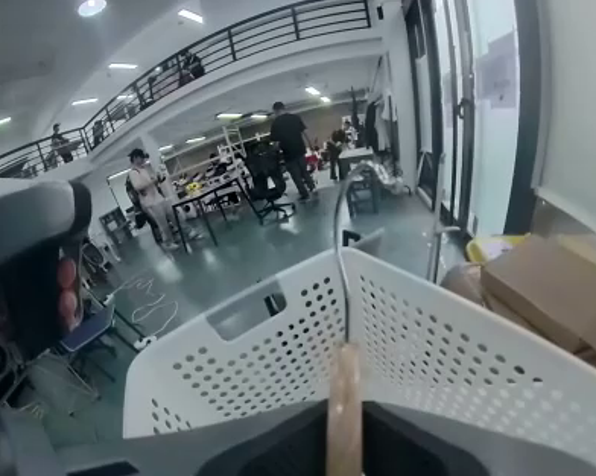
Prompt: Depth estimate for the white container near column 500, row 359, please.
Response: The depth is 0.4 feet.

Prompt: For my depth test, please say which of the spot at pixel column 262, row 260 and the spot at pixel column 531, row 178 is the farther object.
Response: It would be the spot at pixel column 262, row 260.

Prompt: How far from the camera would you say the spot at pixel column 514, row 391 is?
Response: Maybe 0.3 feet.

Prompt: Compare the spot at pixel column 215, row 248 with the spot at pixel column 161, row 326: which one is closer to the camera?
Response: The spot at pixel column 161, row 326, it seems.

Prompt: the depth at the spot at pixel column 476, row 192?
Response: Approximately 5.0 feet.

Prompt: Judge whether the spot at pixel column 184, row 274 lies more than 20 feet away from the camera. Return a boolean.
Response: False

